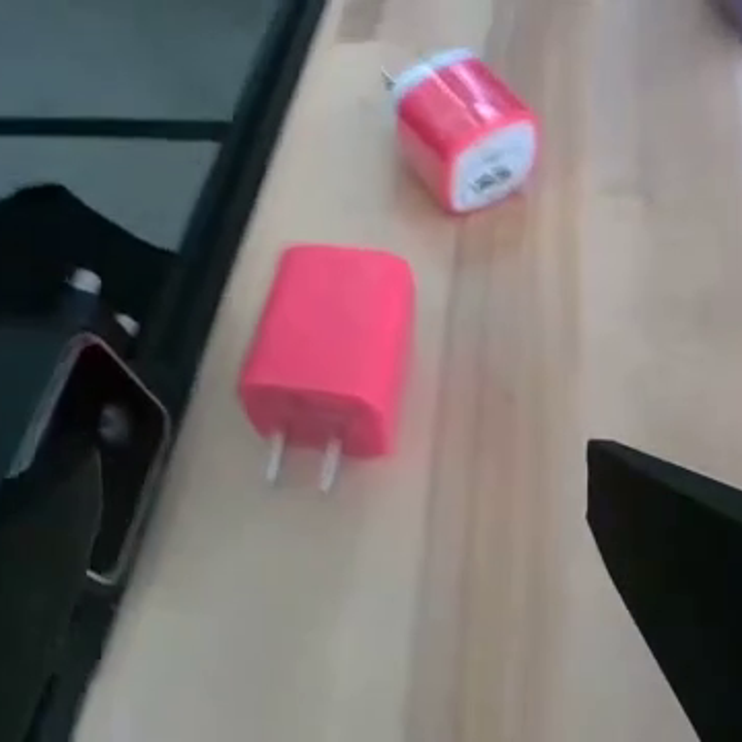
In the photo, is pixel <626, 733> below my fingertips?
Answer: Yes
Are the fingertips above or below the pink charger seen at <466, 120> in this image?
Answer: Below
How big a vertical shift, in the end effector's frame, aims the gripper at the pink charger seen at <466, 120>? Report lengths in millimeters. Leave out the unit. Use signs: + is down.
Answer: -54
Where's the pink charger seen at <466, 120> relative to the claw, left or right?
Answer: right
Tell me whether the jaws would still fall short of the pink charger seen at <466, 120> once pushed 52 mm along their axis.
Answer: Yes
